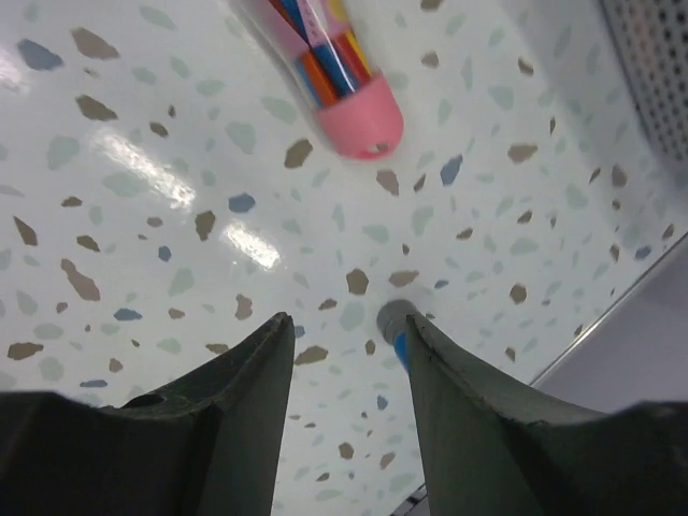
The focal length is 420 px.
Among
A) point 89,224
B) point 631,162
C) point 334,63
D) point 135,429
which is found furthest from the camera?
point 631,162

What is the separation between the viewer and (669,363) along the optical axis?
14.20 inches

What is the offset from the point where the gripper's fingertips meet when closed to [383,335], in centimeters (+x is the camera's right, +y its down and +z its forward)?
(2.4, 3.6, 16.8)

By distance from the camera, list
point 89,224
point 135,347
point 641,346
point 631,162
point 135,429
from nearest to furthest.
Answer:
point 135,429, point 89,224, point 135,347, point 631,162, point 641,346

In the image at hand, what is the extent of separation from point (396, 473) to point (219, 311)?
23.5 cm

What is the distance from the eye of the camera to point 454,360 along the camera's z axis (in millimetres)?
95

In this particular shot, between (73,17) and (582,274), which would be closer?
(73,17)

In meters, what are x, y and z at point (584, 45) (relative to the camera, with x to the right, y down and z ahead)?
(0.149, -0.141, 0.269)

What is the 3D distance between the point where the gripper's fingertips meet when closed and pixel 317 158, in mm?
138

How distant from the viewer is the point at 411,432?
0.37 meters

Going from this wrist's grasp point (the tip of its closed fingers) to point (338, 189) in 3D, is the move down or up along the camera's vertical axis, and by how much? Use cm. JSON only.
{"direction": "up", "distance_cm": 6.5}

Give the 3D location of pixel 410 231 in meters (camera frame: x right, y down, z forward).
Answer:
(0.040, -0.023, 0.294)

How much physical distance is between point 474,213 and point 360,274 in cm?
9.2

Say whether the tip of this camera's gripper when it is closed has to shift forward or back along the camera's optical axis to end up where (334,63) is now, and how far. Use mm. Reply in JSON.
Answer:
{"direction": "forward", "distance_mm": 52}

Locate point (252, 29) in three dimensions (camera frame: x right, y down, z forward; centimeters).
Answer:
(-5.3, -12.5, 22.2)

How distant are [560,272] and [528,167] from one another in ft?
0.32

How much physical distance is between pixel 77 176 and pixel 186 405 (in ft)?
0.72

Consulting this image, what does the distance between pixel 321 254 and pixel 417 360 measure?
16.9 cm

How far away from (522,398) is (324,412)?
0.29m

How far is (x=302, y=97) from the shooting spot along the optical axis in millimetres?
242

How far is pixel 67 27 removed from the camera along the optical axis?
0.668 ft

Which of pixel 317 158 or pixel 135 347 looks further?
pixel 135 347

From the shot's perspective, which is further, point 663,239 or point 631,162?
point 663,239

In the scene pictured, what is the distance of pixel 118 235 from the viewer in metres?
0.25

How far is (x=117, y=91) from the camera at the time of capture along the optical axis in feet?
0.72

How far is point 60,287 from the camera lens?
252mm

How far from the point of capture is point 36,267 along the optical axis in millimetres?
244
